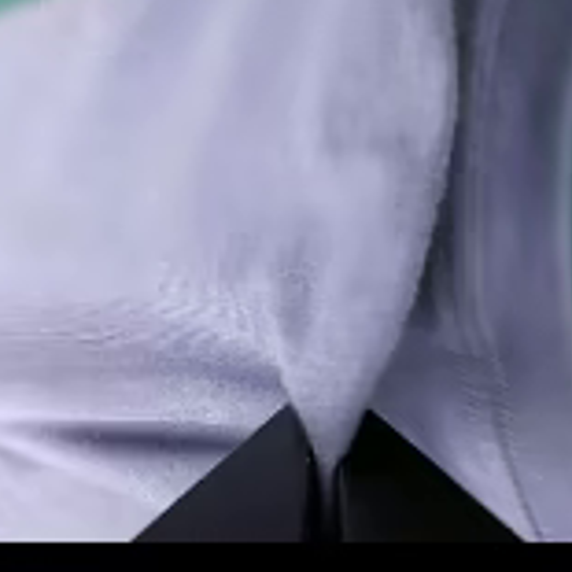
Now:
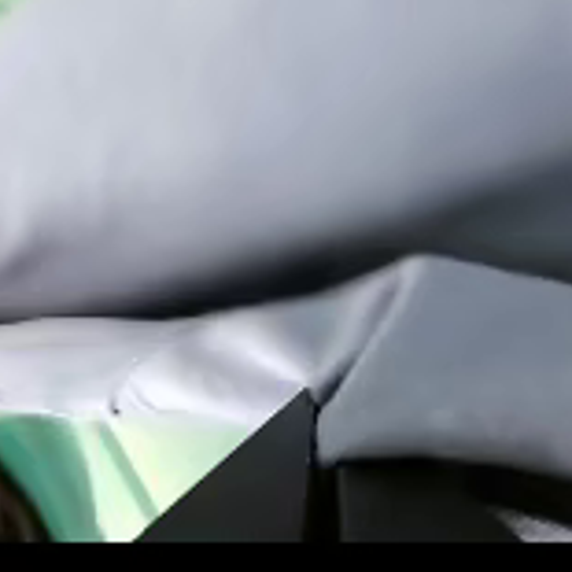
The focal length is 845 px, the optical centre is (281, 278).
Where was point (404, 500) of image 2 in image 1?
on the gripper
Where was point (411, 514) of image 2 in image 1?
on the gripper
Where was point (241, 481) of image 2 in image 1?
on the gripper
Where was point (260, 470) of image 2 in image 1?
on the gripper
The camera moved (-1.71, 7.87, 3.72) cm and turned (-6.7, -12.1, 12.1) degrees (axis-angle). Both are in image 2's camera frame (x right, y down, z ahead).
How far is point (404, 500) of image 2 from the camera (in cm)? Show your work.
Match in image 1: it moves with the camera, so can't triangulate
Depth ≈ 11.5 cm
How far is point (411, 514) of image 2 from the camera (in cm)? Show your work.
Match in image 1: it moves with the camera, so can't triangulate
Depth ≈ 11.0 cm
